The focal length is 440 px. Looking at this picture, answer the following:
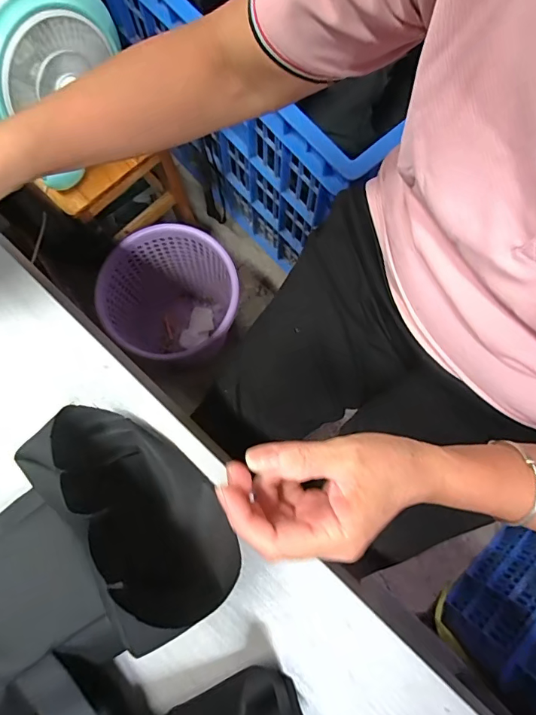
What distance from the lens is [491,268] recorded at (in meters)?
0.296

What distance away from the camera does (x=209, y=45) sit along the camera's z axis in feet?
1.078

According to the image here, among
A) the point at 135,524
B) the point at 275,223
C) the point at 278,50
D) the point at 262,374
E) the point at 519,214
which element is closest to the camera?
the point at 519,214

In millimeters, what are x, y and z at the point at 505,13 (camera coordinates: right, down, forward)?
(109, -158, 202)

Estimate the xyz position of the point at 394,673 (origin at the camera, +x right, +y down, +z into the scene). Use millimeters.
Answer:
(91, 228, 318)

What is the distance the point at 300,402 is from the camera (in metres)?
0.486

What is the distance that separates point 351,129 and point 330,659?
662 mm

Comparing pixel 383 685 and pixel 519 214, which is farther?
pixel 383 685

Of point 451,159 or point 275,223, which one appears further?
point 275,223

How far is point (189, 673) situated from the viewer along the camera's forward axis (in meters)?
0.321

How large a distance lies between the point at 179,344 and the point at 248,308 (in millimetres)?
202

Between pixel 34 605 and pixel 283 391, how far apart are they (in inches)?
11.37

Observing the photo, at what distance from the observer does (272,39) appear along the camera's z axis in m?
0.295

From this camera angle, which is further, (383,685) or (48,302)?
(48,302)

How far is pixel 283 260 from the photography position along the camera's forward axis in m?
1.037

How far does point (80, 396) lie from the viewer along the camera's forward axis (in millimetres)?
364

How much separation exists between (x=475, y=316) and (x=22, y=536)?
1.198 feet

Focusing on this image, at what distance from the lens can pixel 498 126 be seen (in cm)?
23.8

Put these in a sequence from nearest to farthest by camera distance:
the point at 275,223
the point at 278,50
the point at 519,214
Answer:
the point at 519,214 → the point at 278,50 → the point at 275,223

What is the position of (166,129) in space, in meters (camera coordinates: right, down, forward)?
(-0.080, -0.181, 0.350)

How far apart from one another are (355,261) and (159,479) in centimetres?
29.4

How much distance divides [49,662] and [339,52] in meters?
0.435

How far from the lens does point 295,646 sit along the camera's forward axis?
0.325 metres
